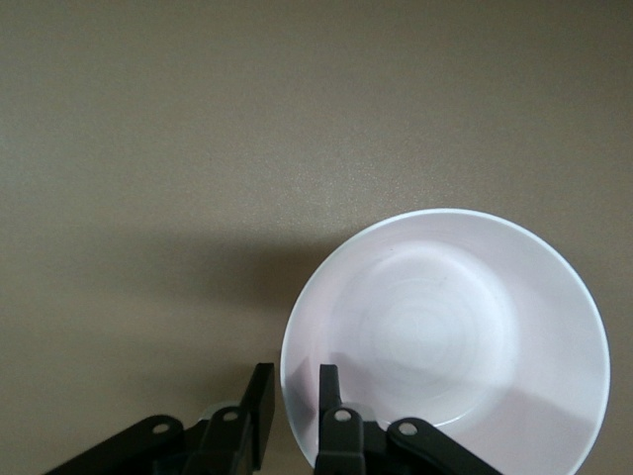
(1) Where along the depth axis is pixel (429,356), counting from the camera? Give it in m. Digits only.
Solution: 0.179
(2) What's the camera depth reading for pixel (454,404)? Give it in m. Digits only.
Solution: 0.179
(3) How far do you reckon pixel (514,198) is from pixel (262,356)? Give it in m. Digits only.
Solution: 0.140
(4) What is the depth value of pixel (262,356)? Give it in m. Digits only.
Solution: 0.182
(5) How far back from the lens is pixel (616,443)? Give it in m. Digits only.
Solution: 0.180
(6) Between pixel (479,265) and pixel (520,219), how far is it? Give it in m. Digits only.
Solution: 0.035
